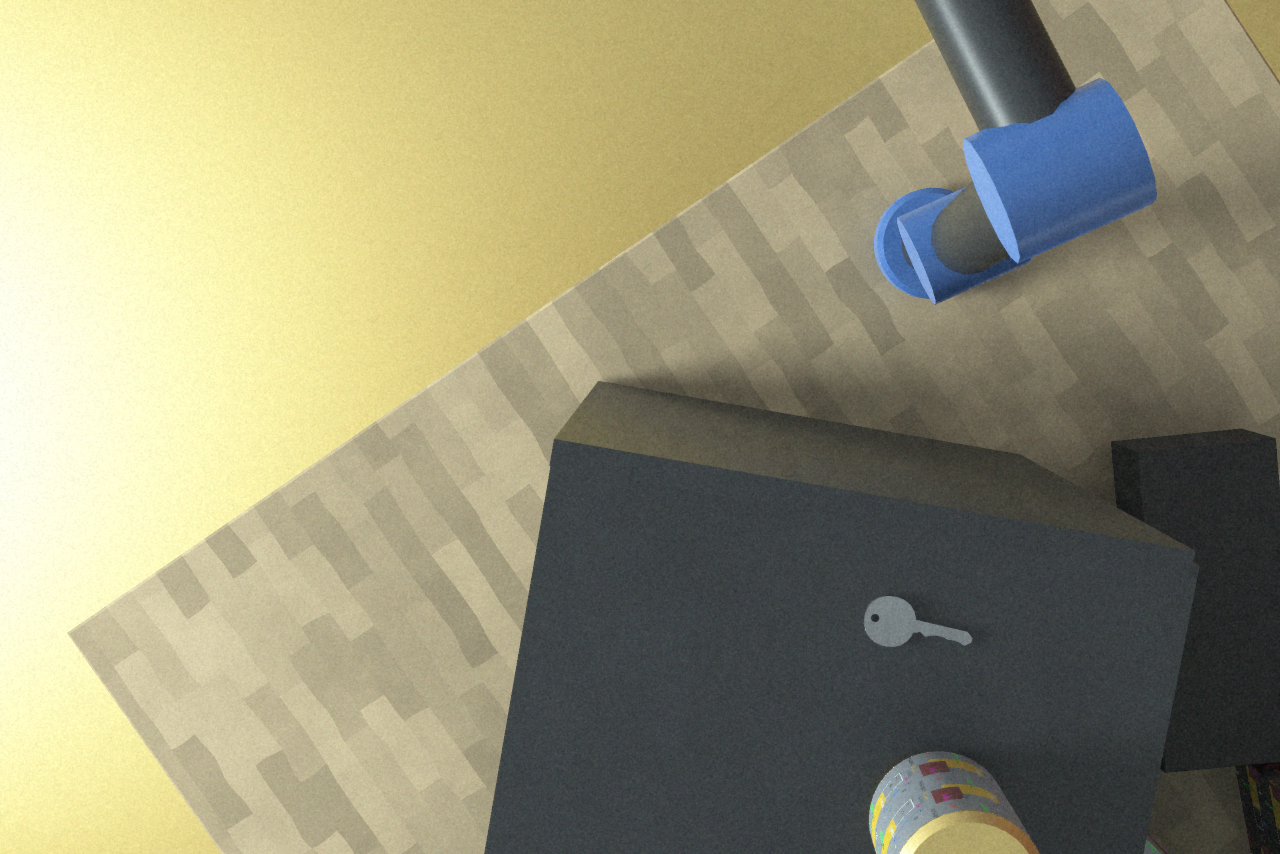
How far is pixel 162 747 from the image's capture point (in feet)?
5.21

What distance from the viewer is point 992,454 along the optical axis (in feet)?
4.93

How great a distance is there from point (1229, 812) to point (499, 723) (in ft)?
1.76

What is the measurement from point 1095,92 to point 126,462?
168.0 centimetres

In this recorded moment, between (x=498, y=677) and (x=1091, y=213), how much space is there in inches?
30.22

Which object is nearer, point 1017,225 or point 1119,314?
point 1017,225

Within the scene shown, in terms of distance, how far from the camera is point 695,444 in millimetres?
1141

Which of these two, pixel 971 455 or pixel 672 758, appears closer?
pixel 672 758

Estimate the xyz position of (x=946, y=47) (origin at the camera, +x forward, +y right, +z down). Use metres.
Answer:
(0.953, 0.135, -0.167)

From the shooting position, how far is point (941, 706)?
1.03 meters

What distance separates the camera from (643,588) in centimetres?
103.4

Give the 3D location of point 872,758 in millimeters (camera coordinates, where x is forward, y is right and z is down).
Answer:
(1037, 111, 159)

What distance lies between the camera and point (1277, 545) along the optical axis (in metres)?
1.47

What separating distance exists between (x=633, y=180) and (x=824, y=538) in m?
1.39

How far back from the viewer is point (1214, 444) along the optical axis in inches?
57.70

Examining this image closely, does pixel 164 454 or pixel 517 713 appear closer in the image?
pixel 517 713

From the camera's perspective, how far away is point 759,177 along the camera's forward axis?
1.55 meters
